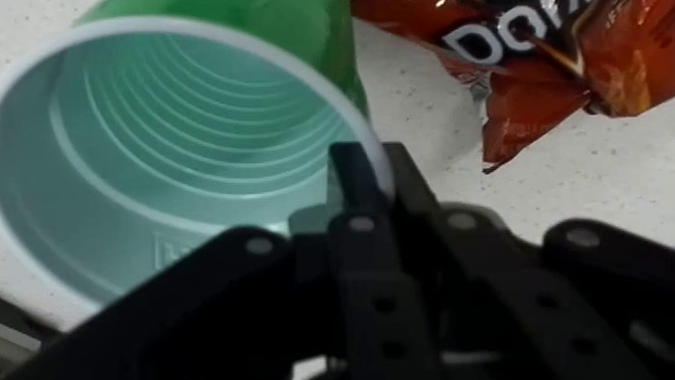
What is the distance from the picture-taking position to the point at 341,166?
15.3cm

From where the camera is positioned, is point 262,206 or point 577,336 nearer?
point 577,336

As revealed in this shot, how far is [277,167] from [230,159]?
15 mm

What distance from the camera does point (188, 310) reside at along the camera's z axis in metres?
0.103

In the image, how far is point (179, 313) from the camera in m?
0.102

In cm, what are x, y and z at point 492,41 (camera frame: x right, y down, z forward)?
(5.4, -5.3, 26.6)

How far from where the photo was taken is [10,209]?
0.542 feet

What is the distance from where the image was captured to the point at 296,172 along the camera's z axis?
215 millimetres

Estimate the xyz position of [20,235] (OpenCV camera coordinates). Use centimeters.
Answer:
(-7.5, 1.1, 16.8)

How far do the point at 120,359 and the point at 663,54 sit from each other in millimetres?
275

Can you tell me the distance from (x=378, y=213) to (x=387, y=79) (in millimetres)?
240

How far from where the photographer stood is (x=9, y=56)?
338 mm

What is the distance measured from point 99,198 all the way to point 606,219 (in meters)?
0.326

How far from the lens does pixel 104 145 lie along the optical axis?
19.9cm

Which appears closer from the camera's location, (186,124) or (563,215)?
(186,124)

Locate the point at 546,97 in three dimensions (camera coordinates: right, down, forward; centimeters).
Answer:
(8.2, -3.8, 30.3)

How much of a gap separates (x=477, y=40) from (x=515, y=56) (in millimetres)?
14

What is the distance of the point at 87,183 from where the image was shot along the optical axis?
0.192m

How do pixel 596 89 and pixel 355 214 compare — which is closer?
pixel 355 214

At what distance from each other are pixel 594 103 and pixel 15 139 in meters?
0.229

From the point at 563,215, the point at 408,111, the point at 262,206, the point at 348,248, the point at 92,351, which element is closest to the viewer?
the point at 92,351

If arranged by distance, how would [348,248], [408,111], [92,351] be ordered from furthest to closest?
1. [408,111]
2. [348,248]
3. [92,351]

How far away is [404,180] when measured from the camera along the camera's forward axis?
150 millimetres
